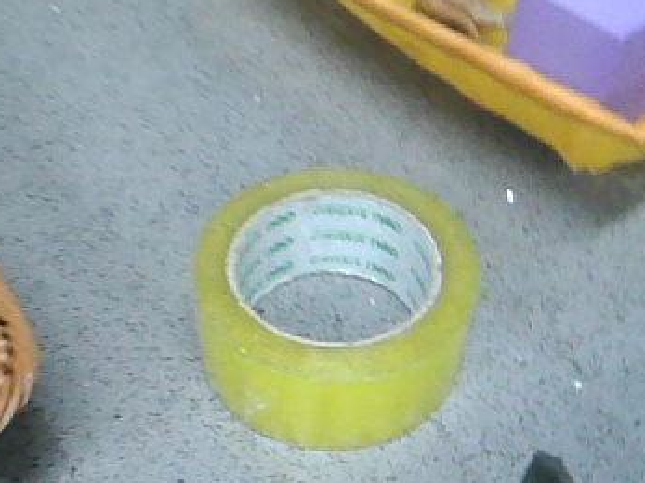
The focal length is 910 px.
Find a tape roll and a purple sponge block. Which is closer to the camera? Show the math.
Tape roll: at (315, 394), depth ~ 32.3 cm
Purple sponge block: at (601, 23), depth ~ 39.3 cm
Comparison: 32.3 < 39.3
Answer: tape roll
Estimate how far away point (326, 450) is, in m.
0.352
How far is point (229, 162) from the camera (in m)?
0.450
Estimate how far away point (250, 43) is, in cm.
50.8
